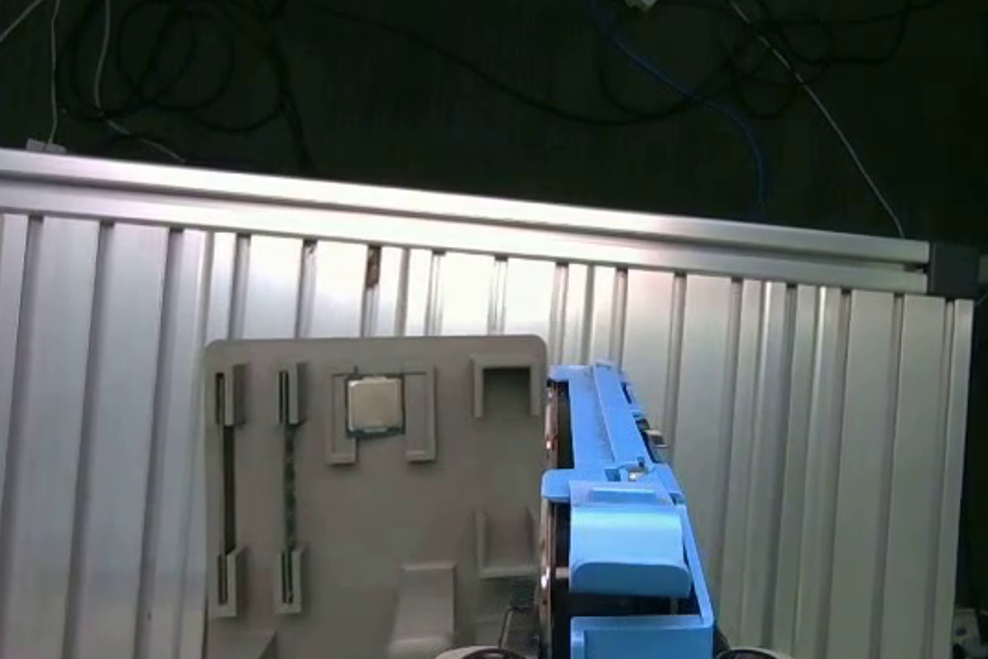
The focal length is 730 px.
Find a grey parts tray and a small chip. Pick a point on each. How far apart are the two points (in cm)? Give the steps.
Grey parts tray: pixel (331, 525), depth ≈ 44.6 cm
Small chip: pixel (370, 405), depth ≈ 44.2 cm
Difference in the image plane ≈ 7.8 cm
Depth difference = 44.6 - 44.2 = 0.4 cm
Distance = √(difference in the image plane² + depth difference²) = √(7.8² + 0.4²) = 7.8 cm
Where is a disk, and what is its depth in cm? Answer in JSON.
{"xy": [625, 600], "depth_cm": 10.8}
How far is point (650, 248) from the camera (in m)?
0.49
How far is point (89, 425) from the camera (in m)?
0.43
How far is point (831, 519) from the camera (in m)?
0.50
